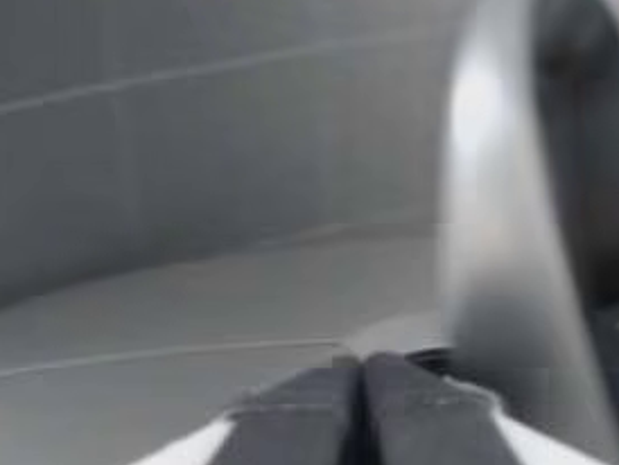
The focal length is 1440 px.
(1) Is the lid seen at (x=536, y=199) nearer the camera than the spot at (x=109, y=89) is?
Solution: yes
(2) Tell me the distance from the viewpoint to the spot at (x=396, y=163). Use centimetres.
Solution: 36.6cm
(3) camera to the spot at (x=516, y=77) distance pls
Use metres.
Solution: 0.156m
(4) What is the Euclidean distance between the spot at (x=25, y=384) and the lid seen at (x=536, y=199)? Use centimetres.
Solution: 15.6cm
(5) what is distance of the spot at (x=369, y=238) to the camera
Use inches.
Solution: 14.6in
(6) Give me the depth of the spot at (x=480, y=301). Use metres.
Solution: 0.153m
